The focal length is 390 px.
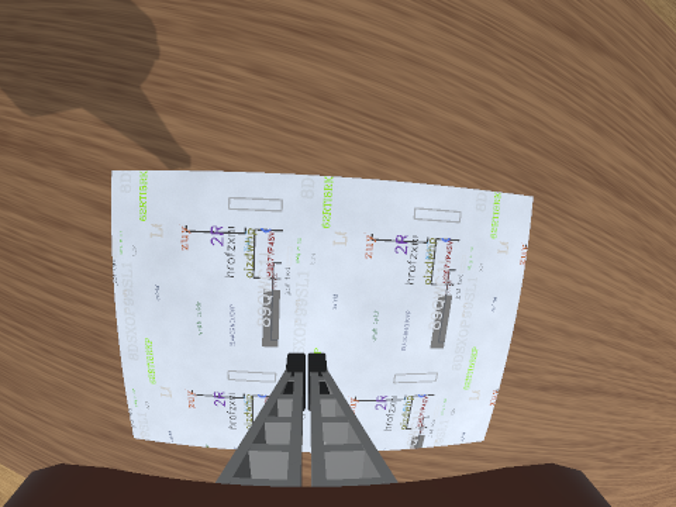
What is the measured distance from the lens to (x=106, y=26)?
0.201 meters

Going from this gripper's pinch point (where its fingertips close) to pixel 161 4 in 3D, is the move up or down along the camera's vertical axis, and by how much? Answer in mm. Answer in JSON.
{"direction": "up", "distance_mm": 209}

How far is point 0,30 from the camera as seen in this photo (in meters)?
0.183

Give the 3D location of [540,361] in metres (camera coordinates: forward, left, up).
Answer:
(0.291, -0.173, -0.091)

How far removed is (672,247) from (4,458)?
0.713 meters

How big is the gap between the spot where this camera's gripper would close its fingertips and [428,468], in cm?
23.4

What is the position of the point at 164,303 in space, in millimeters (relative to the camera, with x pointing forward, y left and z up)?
(242, 117, -34)

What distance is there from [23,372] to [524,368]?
421 millimetres

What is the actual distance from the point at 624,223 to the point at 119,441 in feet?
1.547

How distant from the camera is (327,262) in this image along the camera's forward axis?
0.825ft

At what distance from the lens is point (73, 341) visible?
239 mm

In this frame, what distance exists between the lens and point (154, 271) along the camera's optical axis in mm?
238

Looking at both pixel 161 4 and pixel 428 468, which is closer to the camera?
pixel 161 4

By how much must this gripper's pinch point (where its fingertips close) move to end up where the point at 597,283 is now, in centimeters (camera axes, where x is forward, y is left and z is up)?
(14.4, -23.9, 1.4)

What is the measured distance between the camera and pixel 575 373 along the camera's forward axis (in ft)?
0.988

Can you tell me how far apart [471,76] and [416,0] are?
0.065 m

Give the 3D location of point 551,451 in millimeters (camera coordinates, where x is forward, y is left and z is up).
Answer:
(318, -220, -199)

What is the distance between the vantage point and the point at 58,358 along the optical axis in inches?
9.42

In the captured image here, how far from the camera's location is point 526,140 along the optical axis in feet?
0.832

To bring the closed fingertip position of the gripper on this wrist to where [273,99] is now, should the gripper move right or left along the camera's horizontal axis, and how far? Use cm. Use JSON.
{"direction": "left", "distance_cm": 2.8}

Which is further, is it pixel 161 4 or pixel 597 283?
pixel 597 283

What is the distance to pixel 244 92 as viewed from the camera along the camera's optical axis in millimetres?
224

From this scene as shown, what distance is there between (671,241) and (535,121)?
0.701 feet

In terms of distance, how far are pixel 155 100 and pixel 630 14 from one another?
0.418 meters
